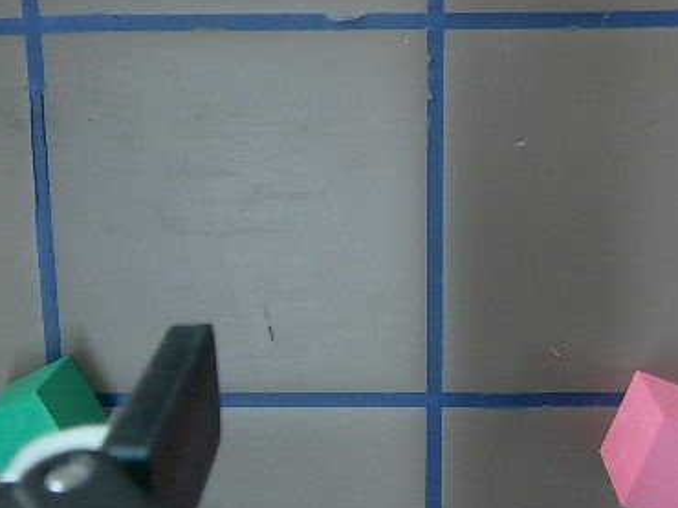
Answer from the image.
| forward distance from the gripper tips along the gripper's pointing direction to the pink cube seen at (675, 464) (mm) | 280 |
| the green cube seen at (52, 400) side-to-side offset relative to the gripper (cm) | 23 to the left |
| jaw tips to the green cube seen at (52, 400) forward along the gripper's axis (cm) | 30 |
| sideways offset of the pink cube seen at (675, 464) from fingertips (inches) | 5 to the right |
